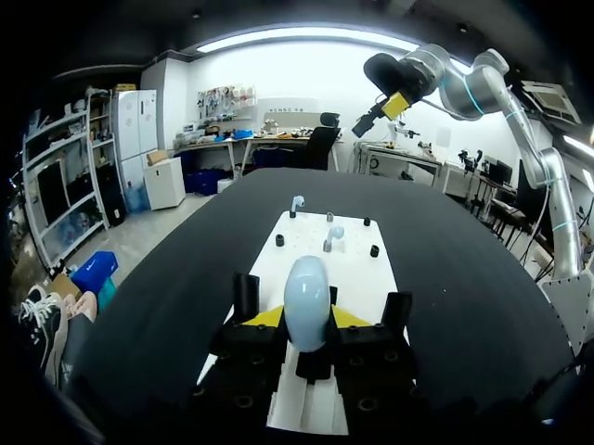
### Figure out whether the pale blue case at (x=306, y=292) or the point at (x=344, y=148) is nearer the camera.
pale blue case at (x=306, y=292)

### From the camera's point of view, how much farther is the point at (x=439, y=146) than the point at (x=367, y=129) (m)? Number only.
1.74

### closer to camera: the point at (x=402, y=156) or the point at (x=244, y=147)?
point at (x=402, y=156)

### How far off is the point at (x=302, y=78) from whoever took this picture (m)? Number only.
2.30

